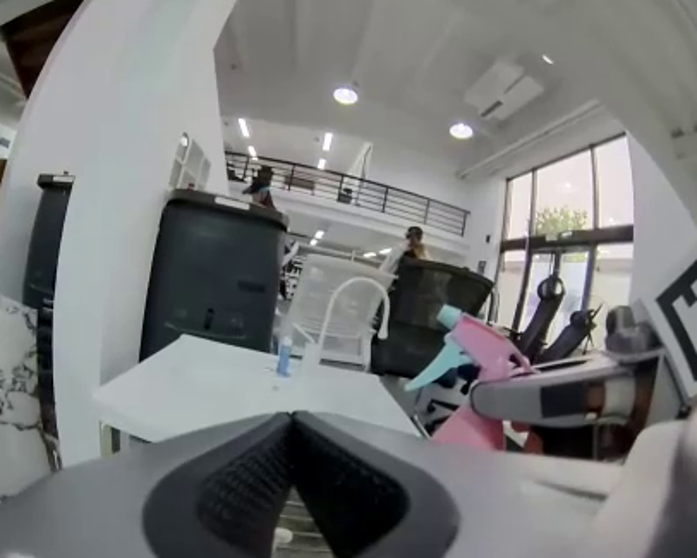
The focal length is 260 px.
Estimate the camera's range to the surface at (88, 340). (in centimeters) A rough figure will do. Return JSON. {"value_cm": 51}
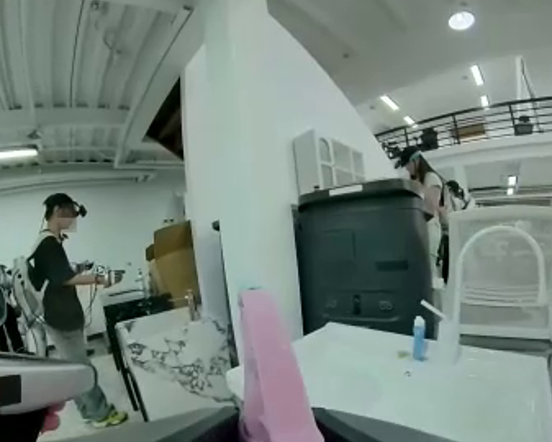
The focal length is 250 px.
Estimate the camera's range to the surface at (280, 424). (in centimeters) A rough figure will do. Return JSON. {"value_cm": 6}
